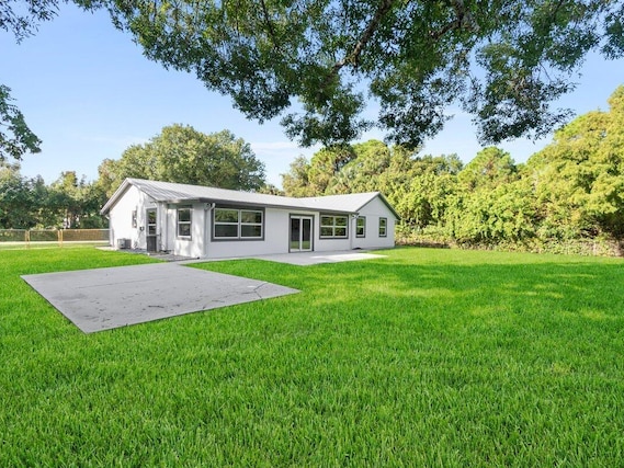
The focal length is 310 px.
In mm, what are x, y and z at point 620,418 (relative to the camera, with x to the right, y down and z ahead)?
(2000, 1197, 2037)

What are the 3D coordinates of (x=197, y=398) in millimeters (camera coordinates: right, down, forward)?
(-839, 1207, 2258)

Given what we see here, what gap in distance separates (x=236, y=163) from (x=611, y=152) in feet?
87.8

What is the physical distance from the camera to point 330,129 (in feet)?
25.5

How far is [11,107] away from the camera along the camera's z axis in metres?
10.4

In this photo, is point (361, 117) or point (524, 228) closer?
point (361, 117)

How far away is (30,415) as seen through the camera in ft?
6.59

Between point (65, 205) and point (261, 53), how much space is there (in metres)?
32.0

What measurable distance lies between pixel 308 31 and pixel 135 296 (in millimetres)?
5946

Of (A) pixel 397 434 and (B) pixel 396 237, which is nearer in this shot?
(A) pixel 397 434

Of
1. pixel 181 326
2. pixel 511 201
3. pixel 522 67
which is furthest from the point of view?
pixel 511 201

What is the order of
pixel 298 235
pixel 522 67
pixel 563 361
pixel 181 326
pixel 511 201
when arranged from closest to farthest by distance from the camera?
pixel 563 361, pixel 181 326, pixel 522 67, pixel 298 235, pixel 511 201

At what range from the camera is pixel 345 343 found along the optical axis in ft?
10.9

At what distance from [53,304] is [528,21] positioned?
32.1ft

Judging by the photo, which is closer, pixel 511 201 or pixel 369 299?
pixel 369 299

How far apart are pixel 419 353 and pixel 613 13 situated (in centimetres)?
739

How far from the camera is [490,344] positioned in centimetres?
333

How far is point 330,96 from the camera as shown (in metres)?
6.78

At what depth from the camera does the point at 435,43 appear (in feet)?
19.2

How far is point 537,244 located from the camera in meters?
17.2

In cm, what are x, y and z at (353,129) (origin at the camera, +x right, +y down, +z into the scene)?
(107, -269, 802)

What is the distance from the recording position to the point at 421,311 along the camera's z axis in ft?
15.0

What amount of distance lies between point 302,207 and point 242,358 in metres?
11.6
